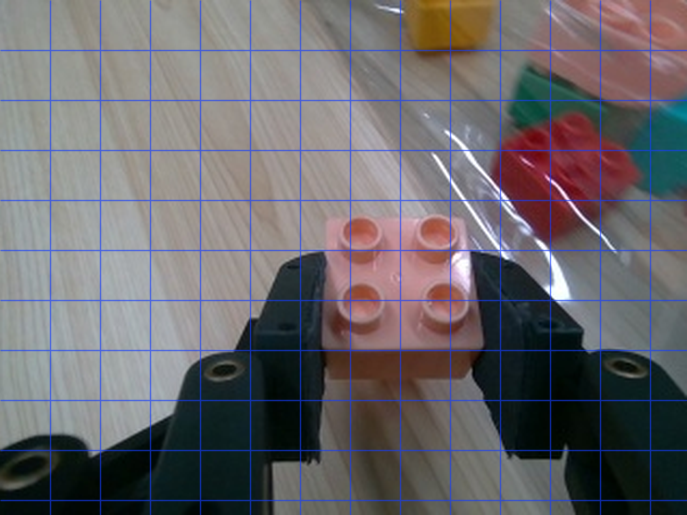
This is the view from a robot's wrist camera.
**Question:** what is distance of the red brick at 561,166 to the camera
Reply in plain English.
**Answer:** It's roughly 14.0 cm from the lens.

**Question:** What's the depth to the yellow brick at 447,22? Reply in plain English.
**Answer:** It's roughly 18.8 cm from the lens.

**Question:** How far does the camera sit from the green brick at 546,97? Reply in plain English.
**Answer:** Its depth is about 15.8 cm.

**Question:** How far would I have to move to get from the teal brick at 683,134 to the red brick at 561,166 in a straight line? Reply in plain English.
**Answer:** Around 3.8 cm.

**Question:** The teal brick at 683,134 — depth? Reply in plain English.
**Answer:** Looks like 13.8 cm.

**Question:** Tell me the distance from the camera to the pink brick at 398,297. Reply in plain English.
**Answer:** Maybe 8.9 cm.

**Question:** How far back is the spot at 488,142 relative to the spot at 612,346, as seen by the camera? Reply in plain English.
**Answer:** 4.2 cm, approximately.

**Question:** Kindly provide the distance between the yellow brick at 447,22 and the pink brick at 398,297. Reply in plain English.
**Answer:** approx 14.6 cm

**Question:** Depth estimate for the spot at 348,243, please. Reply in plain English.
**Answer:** About 9.5 cm from the camera.

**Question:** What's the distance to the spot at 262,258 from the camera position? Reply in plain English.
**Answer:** 14.9 cm from the camera.

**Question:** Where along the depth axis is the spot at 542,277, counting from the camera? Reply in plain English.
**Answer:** Somewhere near 14.3 cm.

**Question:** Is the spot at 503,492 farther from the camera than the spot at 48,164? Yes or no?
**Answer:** No.

